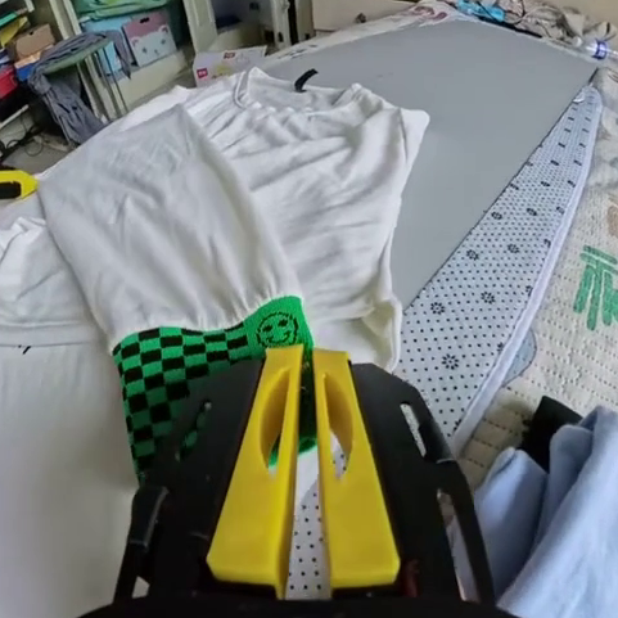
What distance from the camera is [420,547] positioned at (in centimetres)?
5.6

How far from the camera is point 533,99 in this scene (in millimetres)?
557

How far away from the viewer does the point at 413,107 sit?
503 millimetres

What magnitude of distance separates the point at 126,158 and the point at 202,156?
11.8 centimetres

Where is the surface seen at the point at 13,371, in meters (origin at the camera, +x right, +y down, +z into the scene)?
(-0.265, 0.048, 0.258)

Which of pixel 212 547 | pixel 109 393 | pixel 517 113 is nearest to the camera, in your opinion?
pixel 212 547

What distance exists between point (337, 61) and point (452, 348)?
687 mm

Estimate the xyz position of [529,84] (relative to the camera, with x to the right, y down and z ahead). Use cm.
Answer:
(45.9, -48.8, 61.2)

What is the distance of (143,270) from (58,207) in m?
0.21

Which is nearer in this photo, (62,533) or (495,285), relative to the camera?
(62,533)

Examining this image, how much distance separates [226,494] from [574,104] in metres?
0.89

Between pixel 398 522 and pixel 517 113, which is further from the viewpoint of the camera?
pixel 517 113

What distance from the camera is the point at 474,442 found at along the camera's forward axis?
0.22 metres

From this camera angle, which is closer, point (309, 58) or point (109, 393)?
point (109, 393)

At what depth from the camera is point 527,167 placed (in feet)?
1.34

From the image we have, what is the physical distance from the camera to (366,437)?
0.08 m

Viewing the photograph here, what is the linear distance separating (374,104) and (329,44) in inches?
20.37

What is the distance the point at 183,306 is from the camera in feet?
0.91

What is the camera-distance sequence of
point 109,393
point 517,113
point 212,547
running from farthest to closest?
point 517,113 → point 109,393 → point 212,547

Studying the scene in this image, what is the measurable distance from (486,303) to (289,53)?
0.83 metres

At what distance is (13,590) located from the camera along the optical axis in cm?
15.4

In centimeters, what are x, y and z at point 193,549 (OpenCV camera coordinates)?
(-2.2, 4.4, 5.6)

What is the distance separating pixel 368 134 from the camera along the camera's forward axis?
38.6cm
